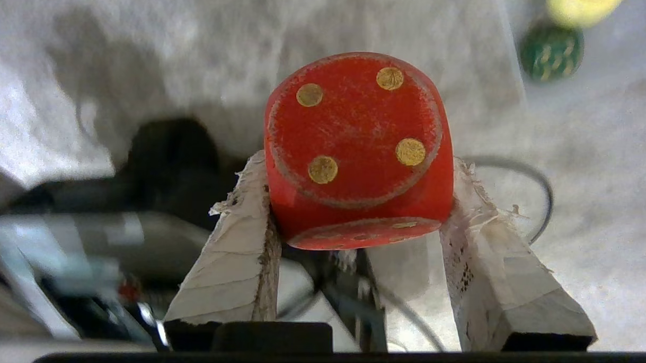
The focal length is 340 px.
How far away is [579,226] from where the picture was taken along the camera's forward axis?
1.802ft

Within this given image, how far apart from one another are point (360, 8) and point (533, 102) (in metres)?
0.26

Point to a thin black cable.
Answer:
(550,199)

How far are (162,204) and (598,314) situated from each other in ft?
2.81

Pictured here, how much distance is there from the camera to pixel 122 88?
52.6 centimetres

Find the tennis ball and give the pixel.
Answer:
(585,1)

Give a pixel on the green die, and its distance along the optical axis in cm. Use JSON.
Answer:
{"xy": [552, 52], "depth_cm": 35.3}

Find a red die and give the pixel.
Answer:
[354, 142]

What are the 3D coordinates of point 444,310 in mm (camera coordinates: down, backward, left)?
(293, -762, -274)

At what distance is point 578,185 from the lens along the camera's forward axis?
50.3 cm

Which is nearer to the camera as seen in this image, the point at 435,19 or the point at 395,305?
the point at 435,19

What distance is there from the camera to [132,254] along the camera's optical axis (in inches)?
13.87

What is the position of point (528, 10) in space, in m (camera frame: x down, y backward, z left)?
(-0.193, -0.374, -0.231)

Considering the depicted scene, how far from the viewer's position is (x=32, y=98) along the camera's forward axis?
56.5cm

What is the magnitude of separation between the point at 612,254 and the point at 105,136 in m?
0.91

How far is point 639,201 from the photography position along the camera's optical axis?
1.650 ft

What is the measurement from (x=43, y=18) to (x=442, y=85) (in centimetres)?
55.9

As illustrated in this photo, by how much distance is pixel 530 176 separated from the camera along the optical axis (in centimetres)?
50.7

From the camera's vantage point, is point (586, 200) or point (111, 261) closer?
point (111, 261)

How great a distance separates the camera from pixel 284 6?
0.42 metres

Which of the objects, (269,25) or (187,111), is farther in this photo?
(187,111)
